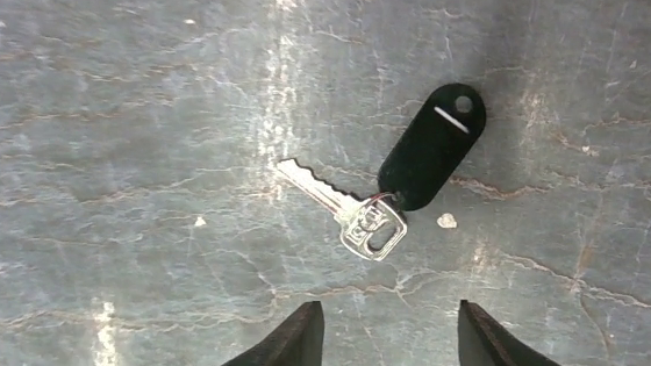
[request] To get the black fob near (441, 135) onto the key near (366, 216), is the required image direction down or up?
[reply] down
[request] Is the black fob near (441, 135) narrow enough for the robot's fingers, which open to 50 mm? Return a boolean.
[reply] true
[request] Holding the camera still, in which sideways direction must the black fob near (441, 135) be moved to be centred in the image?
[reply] left
